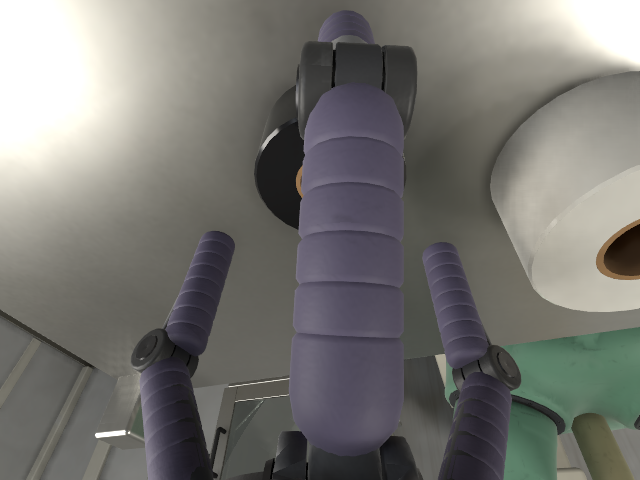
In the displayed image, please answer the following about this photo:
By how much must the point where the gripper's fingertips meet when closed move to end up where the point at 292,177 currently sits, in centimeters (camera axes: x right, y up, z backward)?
(-1.5, 1.0, -0.6)

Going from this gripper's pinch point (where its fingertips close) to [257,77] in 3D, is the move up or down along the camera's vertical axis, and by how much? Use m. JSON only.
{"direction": "up", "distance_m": 0.048}

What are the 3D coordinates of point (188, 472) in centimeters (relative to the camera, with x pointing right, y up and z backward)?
(-2.9, -5.2, -8.3)

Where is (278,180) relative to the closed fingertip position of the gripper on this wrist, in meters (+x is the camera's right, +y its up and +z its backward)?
(-0.020, 0.009, -0.007)

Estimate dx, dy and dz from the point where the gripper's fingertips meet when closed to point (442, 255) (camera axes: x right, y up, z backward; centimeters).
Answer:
(4.2, -1.9, -1.1)

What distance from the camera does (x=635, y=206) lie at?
0.378 feet

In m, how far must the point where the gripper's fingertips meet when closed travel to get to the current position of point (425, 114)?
0.056

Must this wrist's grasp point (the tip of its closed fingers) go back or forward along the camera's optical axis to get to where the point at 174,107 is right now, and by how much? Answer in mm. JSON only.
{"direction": "forward", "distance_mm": 20}

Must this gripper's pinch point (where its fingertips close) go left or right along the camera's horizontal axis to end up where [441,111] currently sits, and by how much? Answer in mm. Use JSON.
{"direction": "right", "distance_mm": 44}

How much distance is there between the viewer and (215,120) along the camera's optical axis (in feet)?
0.504

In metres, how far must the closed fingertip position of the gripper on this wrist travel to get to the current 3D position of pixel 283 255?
0.087

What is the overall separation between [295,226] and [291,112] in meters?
0.047

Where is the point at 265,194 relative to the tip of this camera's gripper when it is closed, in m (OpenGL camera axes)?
(-0.025, 0.004, -0.012)

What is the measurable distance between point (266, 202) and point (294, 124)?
0.116 ft

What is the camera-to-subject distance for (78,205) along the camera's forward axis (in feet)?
0.621

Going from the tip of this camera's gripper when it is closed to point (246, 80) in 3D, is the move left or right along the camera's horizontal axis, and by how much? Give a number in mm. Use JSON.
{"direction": "left", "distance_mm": 32}

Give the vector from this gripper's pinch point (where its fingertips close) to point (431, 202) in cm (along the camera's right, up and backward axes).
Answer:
(4.9, 0.5, -5.0)

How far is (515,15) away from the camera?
0.405 ft

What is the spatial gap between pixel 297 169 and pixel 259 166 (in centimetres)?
1.4

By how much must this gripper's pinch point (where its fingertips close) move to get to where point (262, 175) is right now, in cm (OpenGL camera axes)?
(-2.5, 1.1, -0.6)
